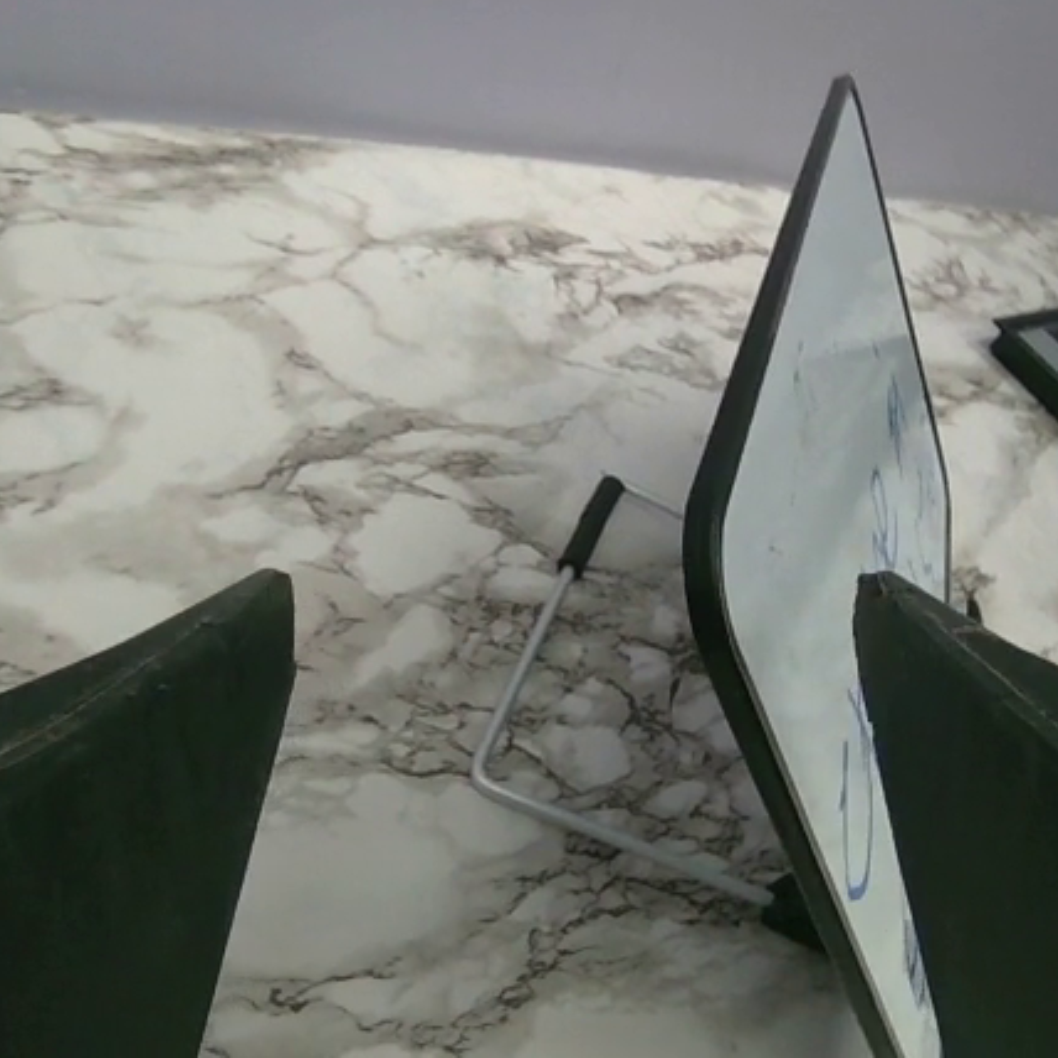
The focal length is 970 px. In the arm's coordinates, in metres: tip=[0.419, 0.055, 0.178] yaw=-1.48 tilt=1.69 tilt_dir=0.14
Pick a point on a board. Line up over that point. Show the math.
Board: at (821, 490)
Where the gripper would land: (359, 966)
Error right in the image ≈ 0.070 m
Error up in the image ≈ 0.074 m
Image right, in the arm's axes = (cos(yaw), sin(yaw)) = (cos(-1.48), sin(-1.48)) = (0.091, -0.996)
Image up, in the arm's axes = (-sin(yaw), cos(yaw)) = (0.996, 0.091)
Move = error right × image right + error up × image up = 0.070 × (0.091, -0.996) + 0.074 × (0.996, 0.091) = (0.080, -0.063) m
New position = tip + move = (0.419, 0.055) + (0.080, -0.063) = (0.499, -0.008) m
Length of the move = √(0.080² + (-0.063)²) = 0.102 m
Already lined up (within 0.02 m)? 0.102 ≥ 0.02, so no
